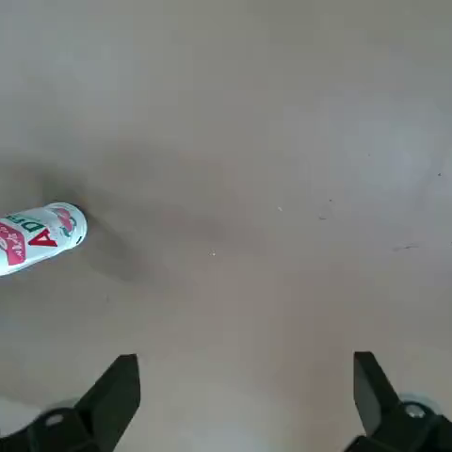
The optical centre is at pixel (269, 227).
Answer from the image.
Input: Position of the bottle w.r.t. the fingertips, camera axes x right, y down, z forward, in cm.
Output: (-25.7, -3.7, 21.4)
